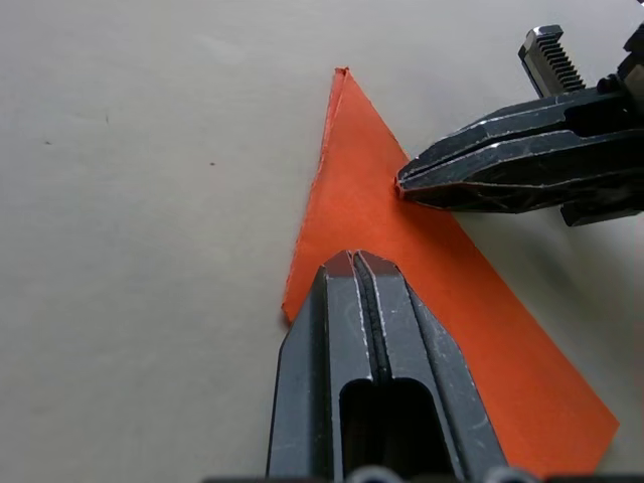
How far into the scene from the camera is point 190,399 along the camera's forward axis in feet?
0.26

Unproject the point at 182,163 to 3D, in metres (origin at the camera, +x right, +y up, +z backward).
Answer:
(-0.037, 0.020, -0.105)

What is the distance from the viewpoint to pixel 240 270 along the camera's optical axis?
0.10 metres

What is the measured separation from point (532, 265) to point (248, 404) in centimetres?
11.1

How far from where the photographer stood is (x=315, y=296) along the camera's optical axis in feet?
0.25

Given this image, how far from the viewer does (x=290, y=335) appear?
0.07 meters

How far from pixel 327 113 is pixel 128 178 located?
69 mm

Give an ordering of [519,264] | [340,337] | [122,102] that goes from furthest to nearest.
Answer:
1. [519,264]
2. [122,102]
3. [340,337]

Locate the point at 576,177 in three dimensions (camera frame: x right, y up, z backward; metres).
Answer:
(0.077, 0.019, -0.119)

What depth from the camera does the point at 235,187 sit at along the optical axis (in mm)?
108

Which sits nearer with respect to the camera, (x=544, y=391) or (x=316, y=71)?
(x=544, y=391)

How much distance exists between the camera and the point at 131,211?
0.307 feet

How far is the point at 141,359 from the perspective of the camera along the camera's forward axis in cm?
8.0

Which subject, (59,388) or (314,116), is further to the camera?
(314,116)

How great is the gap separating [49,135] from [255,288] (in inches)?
2.47

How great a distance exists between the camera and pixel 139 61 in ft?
0.39

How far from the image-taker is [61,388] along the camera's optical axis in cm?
7.5

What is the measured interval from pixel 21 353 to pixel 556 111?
6.05 inches

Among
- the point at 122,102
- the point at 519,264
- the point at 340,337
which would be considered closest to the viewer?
the point at 340,337

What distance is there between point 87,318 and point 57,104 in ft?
0.19

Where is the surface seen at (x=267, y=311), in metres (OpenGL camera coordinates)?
(-0.013, -0.017, -0.094)

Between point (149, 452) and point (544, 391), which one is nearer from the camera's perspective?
point (149, 452)

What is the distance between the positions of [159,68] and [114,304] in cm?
7.5
